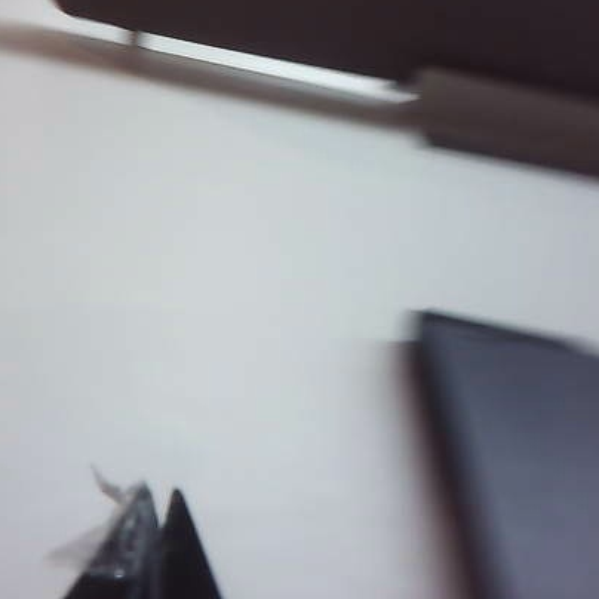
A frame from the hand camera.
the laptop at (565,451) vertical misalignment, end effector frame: Down 6.1 inches.
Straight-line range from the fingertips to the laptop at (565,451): 11.0 inches.
